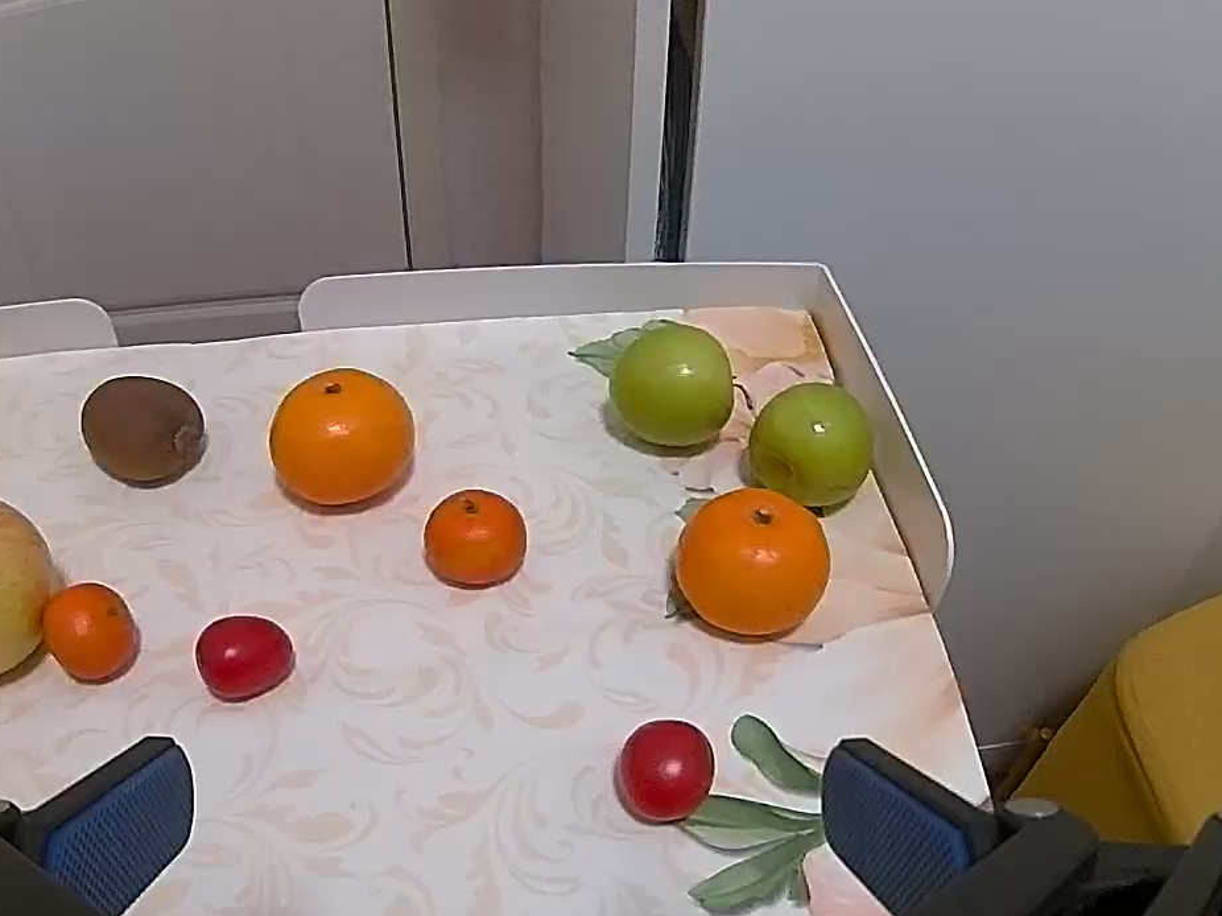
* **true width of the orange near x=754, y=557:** 2 inches
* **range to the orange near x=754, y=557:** 13 inches
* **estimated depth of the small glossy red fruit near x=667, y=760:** 12 inches
